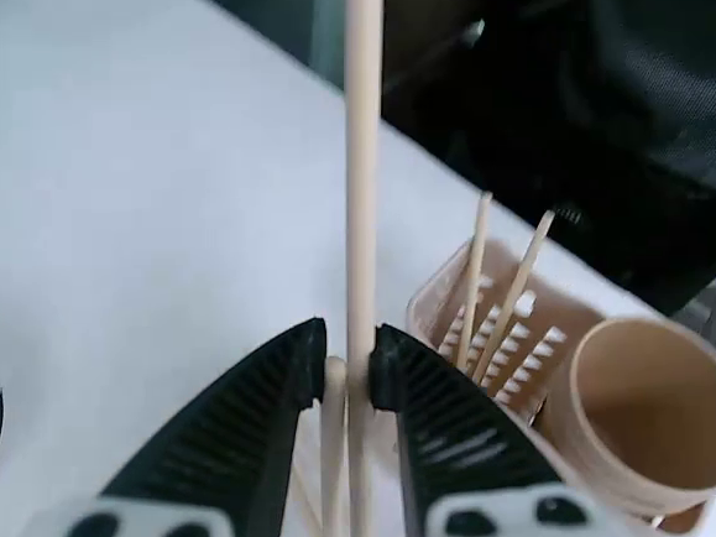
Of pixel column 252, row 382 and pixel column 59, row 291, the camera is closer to pixel column 252, row 382.
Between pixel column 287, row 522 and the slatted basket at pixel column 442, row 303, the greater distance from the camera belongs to pixel column 287, row 522.
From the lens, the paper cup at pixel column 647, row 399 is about twenty-eight centimetres away.
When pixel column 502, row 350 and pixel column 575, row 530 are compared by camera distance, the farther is pixel column 502, row 350.
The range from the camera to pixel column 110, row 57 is fifty-nine centimetres.
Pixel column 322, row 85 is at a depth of sixty-one centimetres.
